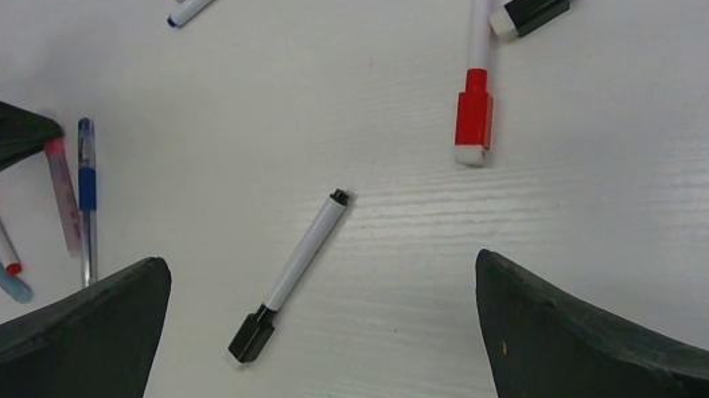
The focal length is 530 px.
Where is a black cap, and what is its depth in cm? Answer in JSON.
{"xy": [257, 330], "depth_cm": 27.3}
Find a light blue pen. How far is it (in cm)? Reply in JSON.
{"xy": [86, 128], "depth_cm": 37.3}
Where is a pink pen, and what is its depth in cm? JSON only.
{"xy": [69, 213], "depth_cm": 37.2}
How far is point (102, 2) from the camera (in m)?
0.384
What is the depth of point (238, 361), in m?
0.289
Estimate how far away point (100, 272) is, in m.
0.356
